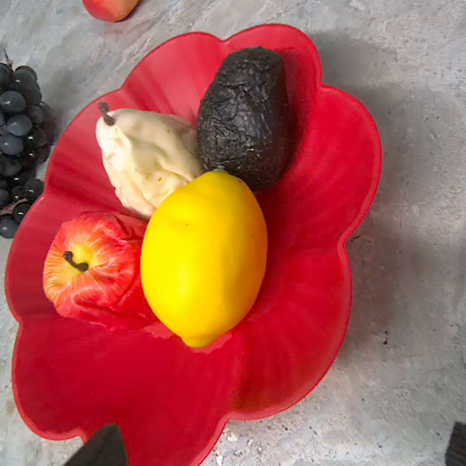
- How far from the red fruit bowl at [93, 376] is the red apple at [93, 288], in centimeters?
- Straight-line distance, the red apple at [93, 288] to the red fruit bowl at [93, 376]: 5.5 centimeters.
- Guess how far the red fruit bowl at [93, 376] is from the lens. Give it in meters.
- In camera coordinates, the red fruit bowl at [93, 376] has a depth of 0.241 meters.
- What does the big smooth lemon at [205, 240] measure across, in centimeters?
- Side to side, the width of the big smooth lemon at [205, 240] is about 7.5 centimeters.
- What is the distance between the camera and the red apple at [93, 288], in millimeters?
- Along the camera's viewing axis, the red apple at [93, 288] is 225 millimeters out.
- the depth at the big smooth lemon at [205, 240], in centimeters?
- The distance between the lens and the big smooth lemon at [205, 240] is 20.7 centimeters.
